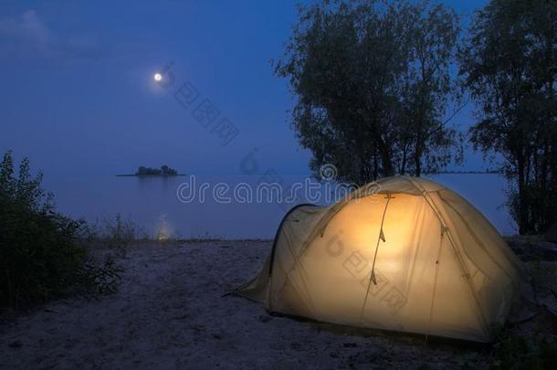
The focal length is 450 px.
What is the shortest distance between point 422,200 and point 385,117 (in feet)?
21.4

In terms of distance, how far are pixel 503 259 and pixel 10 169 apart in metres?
6.25

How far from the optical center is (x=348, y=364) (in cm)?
391

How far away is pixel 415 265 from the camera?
476 cm

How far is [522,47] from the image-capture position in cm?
1123

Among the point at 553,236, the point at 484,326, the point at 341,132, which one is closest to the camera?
the point at 484,326

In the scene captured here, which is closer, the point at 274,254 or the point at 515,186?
the point at 274,254

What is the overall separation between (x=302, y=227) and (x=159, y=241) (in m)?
5.05

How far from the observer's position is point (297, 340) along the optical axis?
455 centimetres

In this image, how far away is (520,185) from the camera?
12.0m

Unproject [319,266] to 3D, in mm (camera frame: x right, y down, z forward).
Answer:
(473, 946, 5242)

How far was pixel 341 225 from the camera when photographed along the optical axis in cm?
527

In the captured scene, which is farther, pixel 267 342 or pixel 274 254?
pixel 274 254

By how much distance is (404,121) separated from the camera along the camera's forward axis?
11.2m

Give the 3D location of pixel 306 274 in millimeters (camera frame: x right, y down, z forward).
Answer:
(326, 1048, 5273)

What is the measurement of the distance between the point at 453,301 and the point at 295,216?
229 cm

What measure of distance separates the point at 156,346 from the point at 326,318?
5.97ft

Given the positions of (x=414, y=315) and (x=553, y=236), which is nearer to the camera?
(x=414, y=315)

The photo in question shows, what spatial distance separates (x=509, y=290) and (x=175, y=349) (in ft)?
11.2

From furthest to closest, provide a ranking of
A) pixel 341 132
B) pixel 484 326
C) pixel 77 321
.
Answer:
1. pixel 341 132
2. pixel 77 321
3. pixel 484 326

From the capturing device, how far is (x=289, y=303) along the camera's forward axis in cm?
527

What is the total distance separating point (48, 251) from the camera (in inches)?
215

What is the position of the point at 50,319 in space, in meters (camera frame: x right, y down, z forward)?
(-2.53, 1.49, 5.00)
